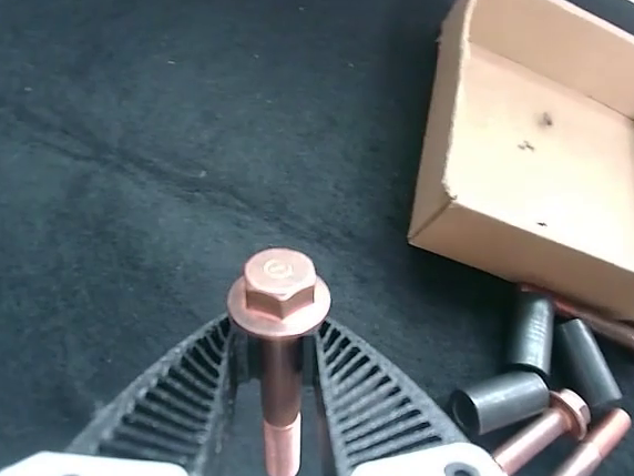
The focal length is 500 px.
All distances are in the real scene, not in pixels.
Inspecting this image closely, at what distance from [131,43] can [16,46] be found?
42 mm

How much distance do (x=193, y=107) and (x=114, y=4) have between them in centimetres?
5.8

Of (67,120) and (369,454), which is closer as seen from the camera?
(369,454)

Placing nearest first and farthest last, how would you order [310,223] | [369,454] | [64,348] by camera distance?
[369,454]
[64,348]
[310,223]

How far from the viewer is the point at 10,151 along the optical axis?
17.4 cm

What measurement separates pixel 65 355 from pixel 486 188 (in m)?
0.184

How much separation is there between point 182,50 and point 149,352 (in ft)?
0.420

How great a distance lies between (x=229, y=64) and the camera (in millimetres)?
220

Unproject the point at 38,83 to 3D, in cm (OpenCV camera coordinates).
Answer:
(-10.3, -5.7, 18.8)

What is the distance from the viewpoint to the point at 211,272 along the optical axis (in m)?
0.178

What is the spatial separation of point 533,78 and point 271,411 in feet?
0.794

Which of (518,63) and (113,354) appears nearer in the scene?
(113,354)

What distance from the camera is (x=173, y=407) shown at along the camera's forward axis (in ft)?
0.297

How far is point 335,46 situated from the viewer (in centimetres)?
24.7

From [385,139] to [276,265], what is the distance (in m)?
0.134

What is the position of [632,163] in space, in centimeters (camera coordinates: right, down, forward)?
(17.4, -4.1, 27.8)

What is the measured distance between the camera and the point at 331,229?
7.93 inches

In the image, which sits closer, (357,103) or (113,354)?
(113,354)

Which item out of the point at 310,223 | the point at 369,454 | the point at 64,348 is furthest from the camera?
the point at 310,223

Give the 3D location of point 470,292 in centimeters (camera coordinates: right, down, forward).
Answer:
(6.4, 2.3, 21.0)

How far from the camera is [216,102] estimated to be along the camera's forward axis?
209 millimetres

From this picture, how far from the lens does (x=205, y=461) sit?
0.082 m

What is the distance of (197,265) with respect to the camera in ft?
0.583
